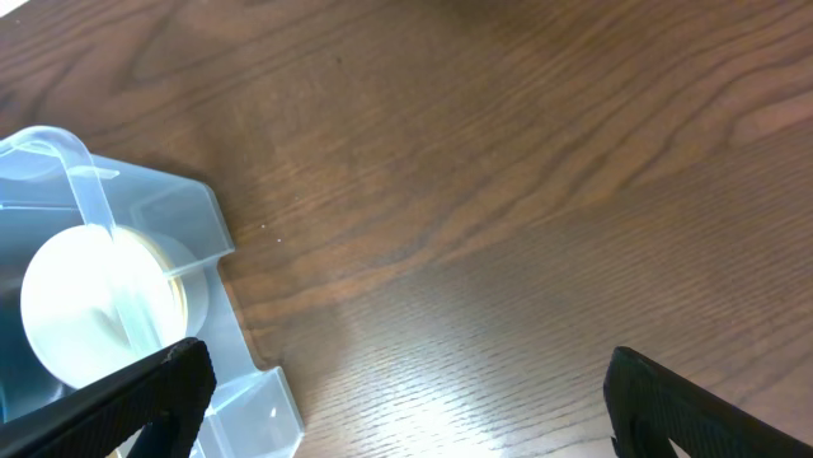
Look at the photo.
The distance from the gripper fingertips to the container near (x=99, y=197) is what in mm? Estimated at 203 mm.
